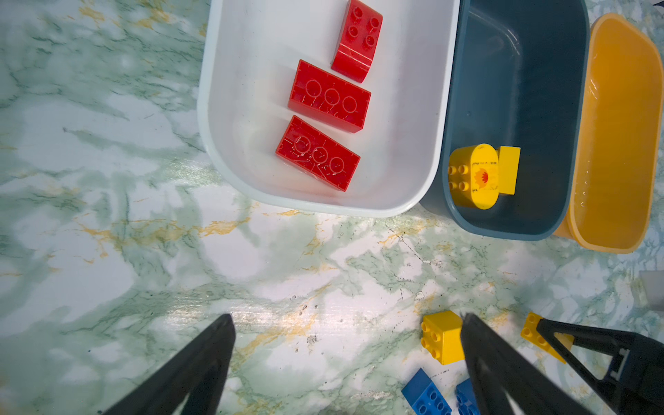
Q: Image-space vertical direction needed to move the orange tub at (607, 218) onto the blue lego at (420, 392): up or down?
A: down
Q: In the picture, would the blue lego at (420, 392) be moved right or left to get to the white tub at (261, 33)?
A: left
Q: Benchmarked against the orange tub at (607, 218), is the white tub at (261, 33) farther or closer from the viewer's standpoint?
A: closer
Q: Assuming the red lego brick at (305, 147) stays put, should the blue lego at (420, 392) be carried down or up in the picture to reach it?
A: up
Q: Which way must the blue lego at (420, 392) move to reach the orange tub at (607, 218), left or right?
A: right
